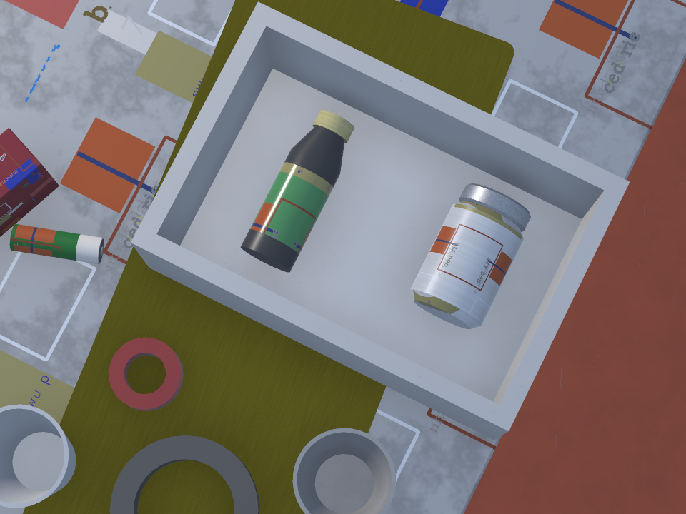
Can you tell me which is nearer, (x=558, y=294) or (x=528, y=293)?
(x=558, y=294)

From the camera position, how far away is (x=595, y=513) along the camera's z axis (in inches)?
86.83

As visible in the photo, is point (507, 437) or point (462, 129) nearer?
point (462, 129)

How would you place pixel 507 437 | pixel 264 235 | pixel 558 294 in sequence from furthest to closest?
pixel 507 437
pixel 264 235
pixel 558 294

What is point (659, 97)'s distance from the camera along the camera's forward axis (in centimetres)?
137.0

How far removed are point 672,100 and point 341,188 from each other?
1045 millimetres

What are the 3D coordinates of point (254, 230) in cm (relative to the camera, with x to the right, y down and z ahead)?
(-6.8, -2.0, 131.4)

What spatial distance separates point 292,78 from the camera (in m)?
1.369

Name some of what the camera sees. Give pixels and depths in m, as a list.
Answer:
- jar (471, 256): 1.285 m
- bottle (299, 193): 1.311 m

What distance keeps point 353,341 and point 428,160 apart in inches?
8.05

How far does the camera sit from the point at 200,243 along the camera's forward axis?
4.423 feet

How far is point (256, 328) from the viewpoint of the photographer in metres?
1.341

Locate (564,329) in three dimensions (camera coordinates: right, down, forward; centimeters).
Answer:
(28.8, 9.5, 224.3)

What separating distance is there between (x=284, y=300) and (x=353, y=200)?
159 mm

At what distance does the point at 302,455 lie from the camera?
1.217 m

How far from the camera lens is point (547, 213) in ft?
4.435

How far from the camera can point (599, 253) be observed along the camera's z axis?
2.258 metres

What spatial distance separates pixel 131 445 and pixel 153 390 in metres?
0.045
